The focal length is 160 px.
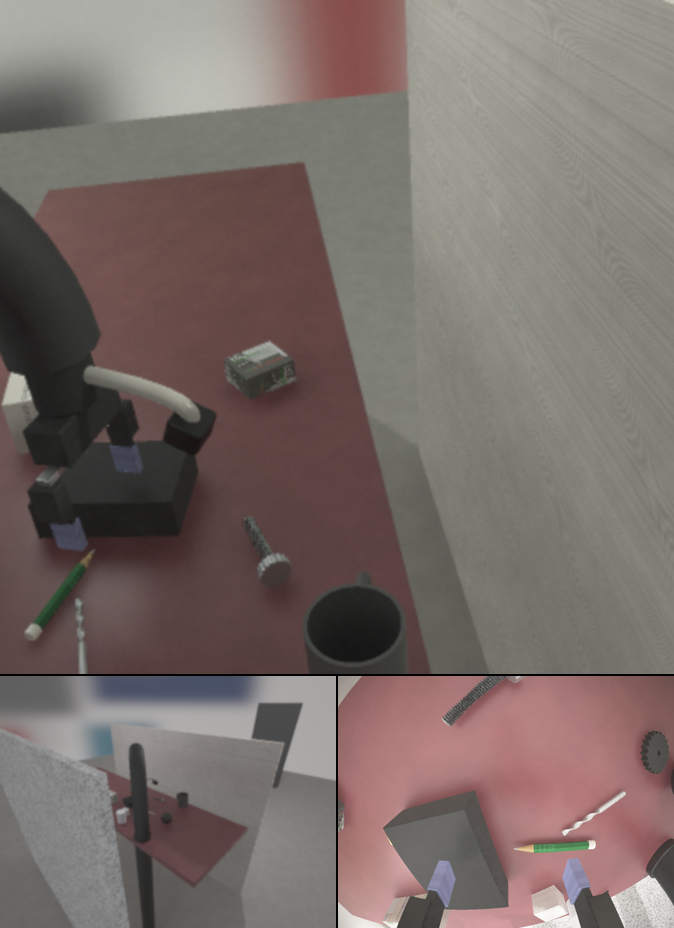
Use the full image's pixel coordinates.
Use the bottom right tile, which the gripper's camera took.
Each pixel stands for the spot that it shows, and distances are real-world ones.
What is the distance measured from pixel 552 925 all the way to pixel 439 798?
2.040 feet

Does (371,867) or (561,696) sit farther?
(371,867)

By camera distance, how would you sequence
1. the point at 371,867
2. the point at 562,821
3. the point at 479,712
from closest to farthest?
the point at 479,712
the point at 562,821
the point at 371,867

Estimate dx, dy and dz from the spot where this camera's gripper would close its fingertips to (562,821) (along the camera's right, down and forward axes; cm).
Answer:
(5.9, -3.4, 4.8)

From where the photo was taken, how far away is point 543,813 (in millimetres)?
160

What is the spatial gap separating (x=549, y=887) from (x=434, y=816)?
0.19 metres

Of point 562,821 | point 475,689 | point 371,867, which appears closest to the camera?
point 475,689

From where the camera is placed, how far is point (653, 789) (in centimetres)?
14.9

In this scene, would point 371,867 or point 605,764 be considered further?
point 371,867

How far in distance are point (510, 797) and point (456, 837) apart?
63 mm

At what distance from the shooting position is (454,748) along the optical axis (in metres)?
0.14

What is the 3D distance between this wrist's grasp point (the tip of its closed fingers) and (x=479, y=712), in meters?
0.14

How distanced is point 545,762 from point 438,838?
0.11 m

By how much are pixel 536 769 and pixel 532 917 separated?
273 millimetres

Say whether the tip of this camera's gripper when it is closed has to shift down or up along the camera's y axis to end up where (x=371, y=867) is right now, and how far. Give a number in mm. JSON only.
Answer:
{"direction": "down", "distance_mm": 69}

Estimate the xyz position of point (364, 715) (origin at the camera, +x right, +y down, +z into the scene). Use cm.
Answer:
(-16.2, -9.9, 11.3)

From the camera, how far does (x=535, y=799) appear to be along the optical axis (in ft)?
0.51

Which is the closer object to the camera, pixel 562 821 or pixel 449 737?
pixel 449 737

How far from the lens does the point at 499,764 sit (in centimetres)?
14.1

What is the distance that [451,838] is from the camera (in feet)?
0.40

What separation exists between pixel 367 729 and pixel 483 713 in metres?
0.14

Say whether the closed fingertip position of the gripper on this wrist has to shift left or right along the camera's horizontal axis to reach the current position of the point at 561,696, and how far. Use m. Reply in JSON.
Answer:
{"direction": "right", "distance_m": 0.048}

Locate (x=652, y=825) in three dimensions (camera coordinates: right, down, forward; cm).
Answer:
(22.5, 3.6, 17.1)

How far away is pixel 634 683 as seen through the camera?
0.10 m

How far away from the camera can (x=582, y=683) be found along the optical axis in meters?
0.11

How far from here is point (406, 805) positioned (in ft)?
0.52

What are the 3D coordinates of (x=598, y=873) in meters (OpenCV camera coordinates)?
(0.143, 0.110, 0.202)
